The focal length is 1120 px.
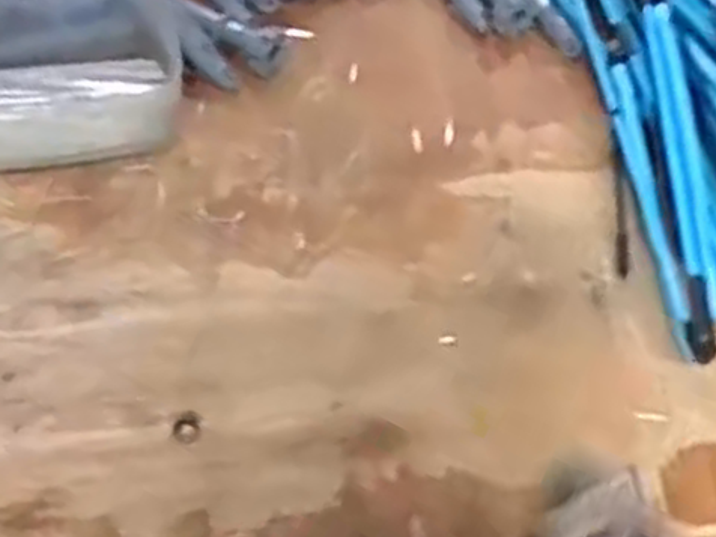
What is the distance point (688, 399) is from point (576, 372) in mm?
42

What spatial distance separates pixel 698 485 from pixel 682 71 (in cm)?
18.3

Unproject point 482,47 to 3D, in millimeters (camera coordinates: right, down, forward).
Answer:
(59, -105, 542)

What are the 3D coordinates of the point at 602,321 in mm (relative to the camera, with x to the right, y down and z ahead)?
(97, 21, 449)

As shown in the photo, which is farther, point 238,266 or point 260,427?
point 238,266

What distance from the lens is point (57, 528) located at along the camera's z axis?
0.38 m

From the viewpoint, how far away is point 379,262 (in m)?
0.46

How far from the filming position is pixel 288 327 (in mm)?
425

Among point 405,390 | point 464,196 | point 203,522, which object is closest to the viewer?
point 203,522

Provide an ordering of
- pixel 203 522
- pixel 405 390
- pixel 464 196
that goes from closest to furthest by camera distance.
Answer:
1. pixel 203 522
2. pixel 405 390
3. pixel 464 196

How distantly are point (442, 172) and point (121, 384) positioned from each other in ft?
0.56

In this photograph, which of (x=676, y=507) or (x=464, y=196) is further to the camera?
(x=464, y=196)

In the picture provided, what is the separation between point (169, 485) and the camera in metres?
0.39

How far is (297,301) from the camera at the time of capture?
43.5 cm

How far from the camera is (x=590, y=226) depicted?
0.48 meters

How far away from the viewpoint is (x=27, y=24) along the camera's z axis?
1.711 feet

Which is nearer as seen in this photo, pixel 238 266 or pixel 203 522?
pixel 203 522

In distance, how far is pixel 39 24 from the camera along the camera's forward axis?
1.718 feet

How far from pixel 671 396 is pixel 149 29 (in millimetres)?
264

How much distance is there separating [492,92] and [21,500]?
0.28 metres

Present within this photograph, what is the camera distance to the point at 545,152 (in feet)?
1.66

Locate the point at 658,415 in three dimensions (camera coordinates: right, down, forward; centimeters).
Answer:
(11.1, 5.5, 42.0)

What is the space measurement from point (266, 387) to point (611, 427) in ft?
0.42
